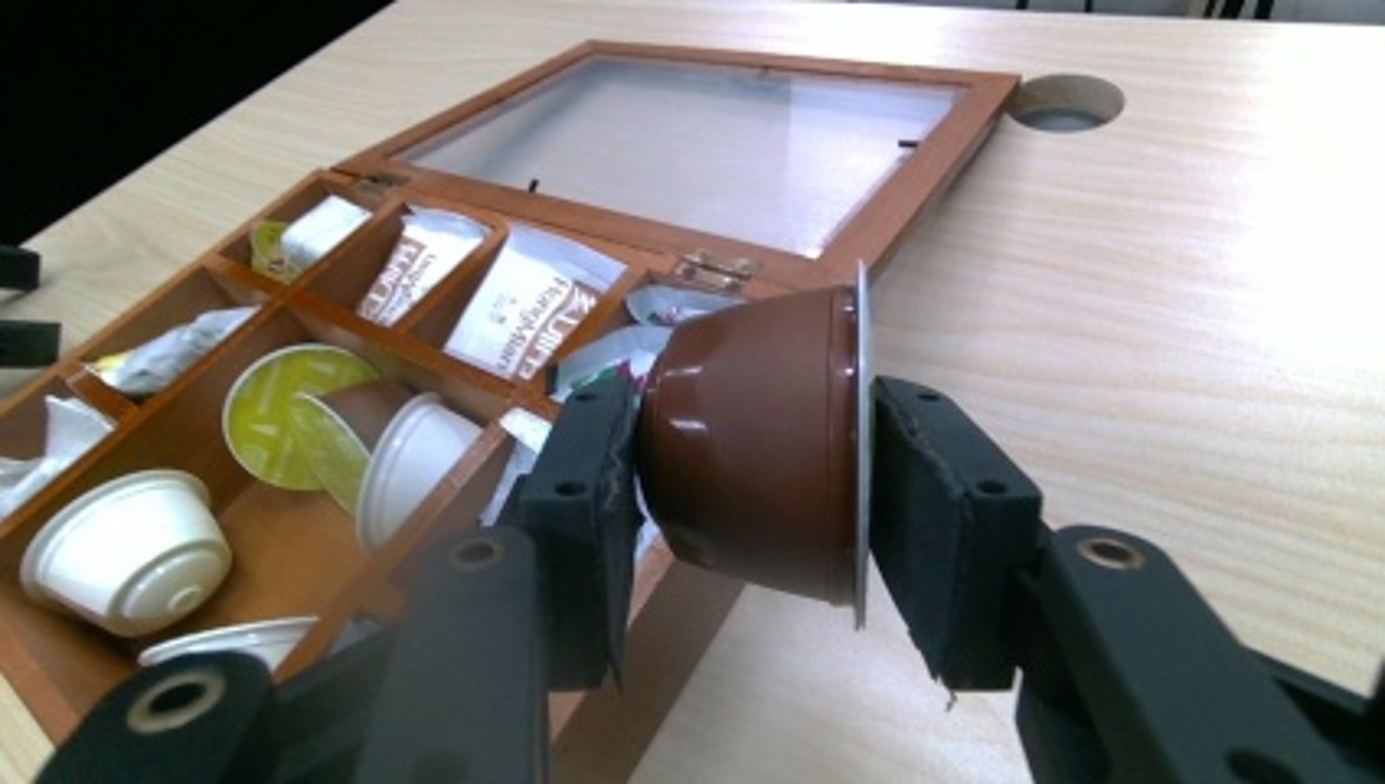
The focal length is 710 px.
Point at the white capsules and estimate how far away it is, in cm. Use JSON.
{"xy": [129, 543], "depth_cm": 21.4}
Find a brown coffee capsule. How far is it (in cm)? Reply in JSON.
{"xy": [752, 445], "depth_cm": 9.2}
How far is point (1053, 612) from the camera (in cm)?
6.6
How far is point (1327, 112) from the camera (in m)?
0.28
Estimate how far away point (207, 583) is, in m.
0.23
